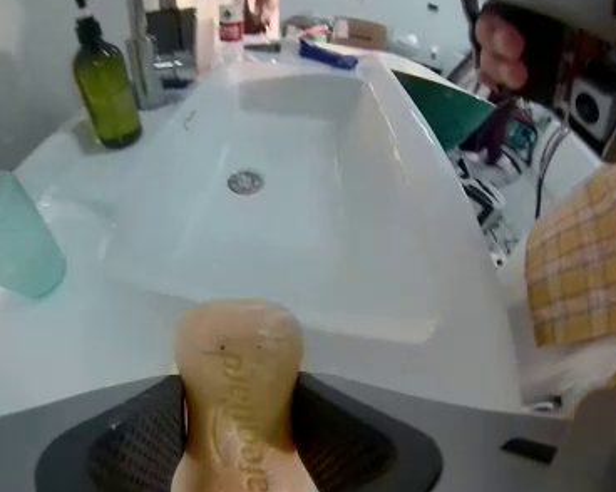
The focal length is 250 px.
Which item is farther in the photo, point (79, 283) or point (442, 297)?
point (442, 297)

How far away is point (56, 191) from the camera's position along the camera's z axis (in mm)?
200

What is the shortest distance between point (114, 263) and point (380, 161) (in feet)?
1.446

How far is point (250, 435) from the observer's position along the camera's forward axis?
76mm

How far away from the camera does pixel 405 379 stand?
19.4 cm

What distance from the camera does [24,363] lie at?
0.362ft

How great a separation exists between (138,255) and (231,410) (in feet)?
0.786

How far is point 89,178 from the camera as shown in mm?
226

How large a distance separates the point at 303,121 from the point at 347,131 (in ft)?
0.385

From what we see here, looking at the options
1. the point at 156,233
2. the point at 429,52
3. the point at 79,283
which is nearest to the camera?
the point at 79,283

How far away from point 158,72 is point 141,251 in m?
0.285

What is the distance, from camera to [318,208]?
0.463 metres

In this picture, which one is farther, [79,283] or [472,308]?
[472,308]

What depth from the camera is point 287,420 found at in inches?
3.32

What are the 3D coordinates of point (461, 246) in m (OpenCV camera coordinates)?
(0.176, 0.000, 0.285)

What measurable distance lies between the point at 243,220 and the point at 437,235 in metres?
0.286

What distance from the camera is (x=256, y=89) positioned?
591mm

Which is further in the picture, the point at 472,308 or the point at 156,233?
the point at 156,233

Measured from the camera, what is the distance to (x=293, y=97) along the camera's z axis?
2.010 ft

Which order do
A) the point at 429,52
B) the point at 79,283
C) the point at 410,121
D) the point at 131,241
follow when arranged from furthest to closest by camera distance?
the point at 429,52
the point at 410,121
the point at 131,241
the point at 79,283

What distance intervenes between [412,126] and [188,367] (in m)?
0.492

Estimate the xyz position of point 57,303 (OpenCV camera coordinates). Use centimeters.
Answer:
(-21.6, 5.2, 14.9)

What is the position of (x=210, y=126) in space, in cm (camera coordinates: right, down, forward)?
(-18.5, -24.4, 45.3)
